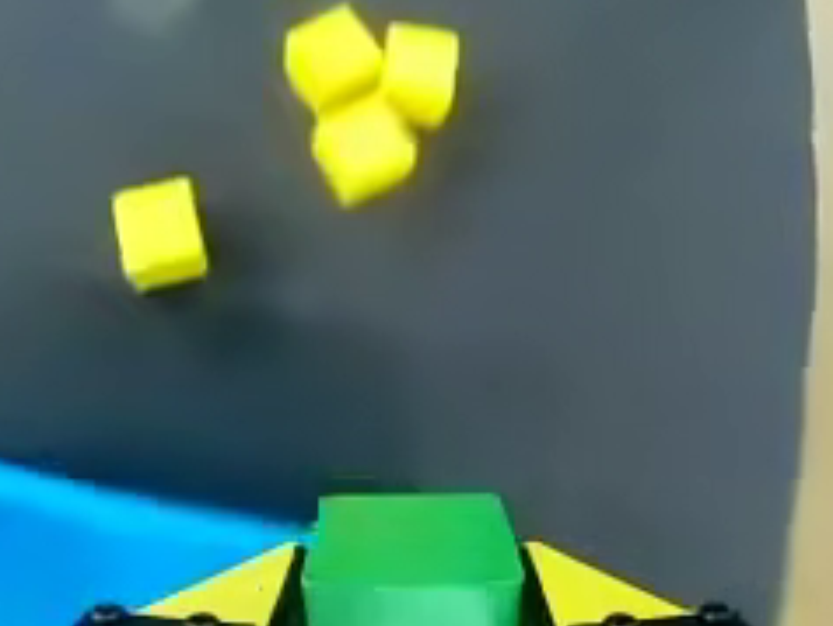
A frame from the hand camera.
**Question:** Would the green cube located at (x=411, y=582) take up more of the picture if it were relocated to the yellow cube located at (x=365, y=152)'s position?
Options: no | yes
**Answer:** no

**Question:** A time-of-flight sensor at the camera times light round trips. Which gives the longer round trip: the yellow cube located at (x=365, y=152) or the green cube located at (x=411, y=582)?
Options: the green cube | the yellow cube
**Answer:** the yellow cube

